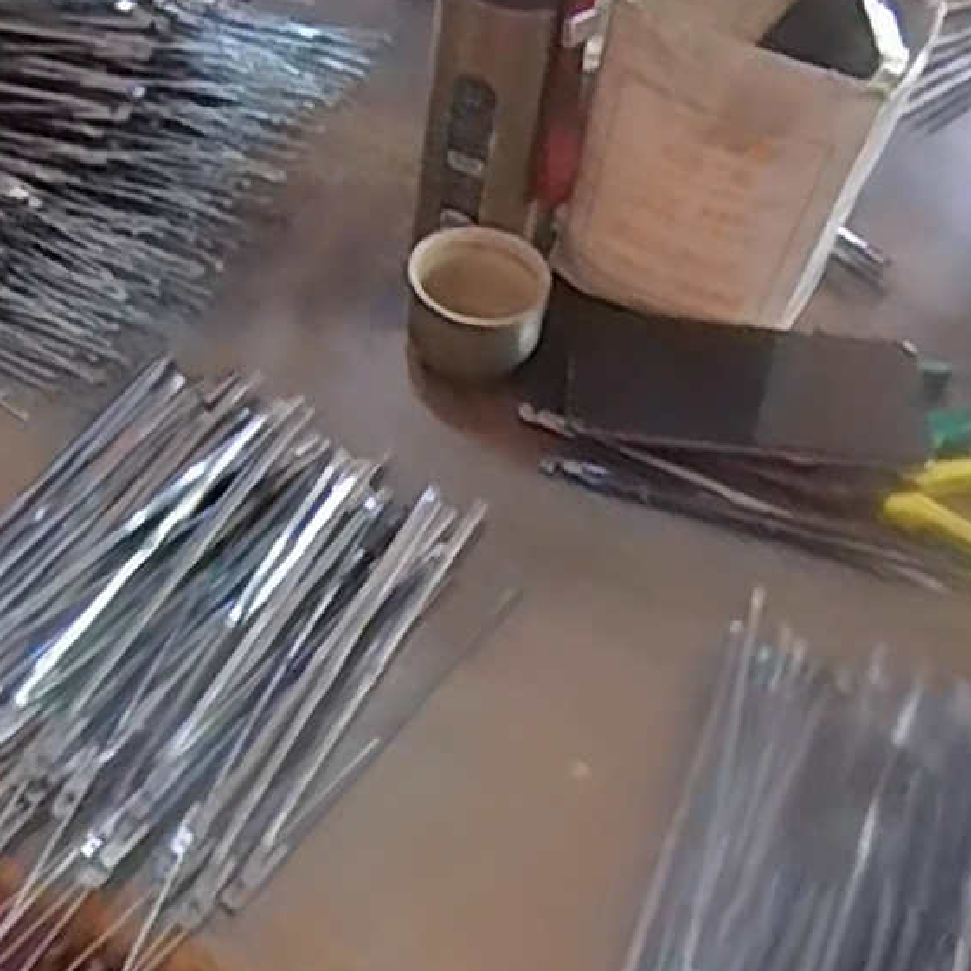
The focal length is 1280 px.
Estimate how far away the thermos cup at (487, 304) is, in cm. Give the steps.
Endpoints: (478, 226), (478, 383)
True span ≈ 7.2 cm
Span in the image = 383 − 226 = 157 px
Distance = focal length × true span / span in the image = 1280 × 7.2 / 157 = 58.7 cm
